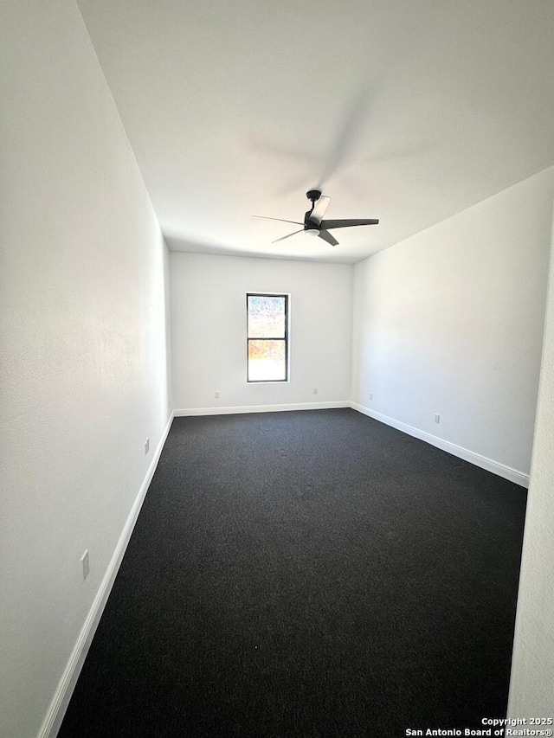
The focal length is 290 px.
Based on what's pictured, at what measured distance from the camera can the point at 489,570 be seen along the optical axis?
169 centimetres

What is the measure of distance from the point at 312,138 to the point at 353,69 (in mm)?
531

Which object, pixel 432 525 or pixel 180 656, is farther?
pixel 432 525

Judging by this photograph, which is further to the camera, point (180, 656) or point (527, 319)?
point (527, 319)

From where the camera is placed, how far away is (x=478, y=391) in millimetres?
3092

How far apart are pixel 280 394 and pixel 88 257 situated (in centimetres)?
432

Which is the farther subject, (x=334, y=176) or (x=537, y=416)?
(x=334, y=176)

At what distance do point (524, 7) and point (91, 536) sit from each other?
9.79 feet

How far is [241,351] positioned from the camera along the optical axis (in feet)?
17.0

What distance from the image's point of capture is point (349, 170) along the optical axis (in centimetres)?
242

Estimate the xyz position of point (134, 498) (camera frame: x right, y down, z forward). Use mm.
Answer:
(-1036, 945, 2115)

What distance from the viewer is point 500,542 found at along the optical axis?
195 centimetres

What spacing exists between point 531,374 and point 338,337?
325 centimetres

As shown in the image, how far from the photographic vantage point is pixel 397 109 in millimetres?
1790

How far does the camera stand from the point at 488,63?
4.92 ft

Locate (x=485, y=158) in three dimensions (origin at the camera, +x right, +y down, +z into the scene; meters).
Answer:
(1.63, -1.65, 2.28)

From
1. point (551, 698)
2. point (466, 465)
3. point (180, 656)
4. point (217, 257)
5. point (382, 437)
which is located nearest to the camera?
point (551, 698)

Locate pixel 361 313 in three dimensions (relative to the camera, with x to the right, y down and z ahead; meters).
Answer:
(1.54, -1.01, 5.31)

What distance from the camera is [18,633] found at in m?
0.78

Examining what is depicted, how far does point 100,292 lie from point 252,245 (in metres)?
3.31

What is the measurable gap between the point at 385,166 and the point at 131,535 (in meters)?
3.35

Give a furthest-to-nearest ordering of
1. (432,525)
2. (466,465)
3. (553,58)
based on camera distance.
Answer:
(466,465), (432,525), (553,58)

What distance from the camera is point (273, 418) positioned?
4.88m
